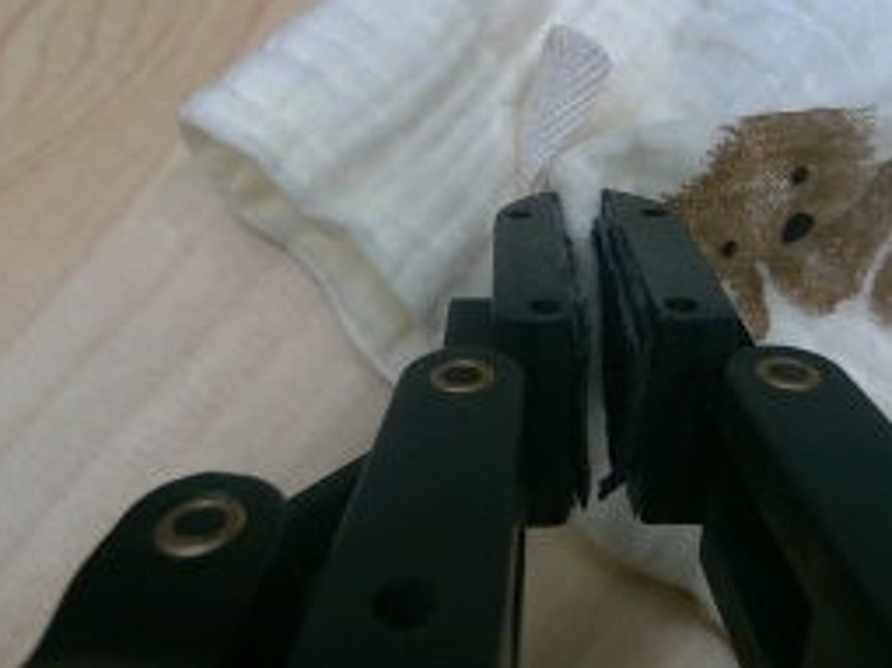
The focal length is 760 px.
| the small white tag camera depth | 12 centimetres. |
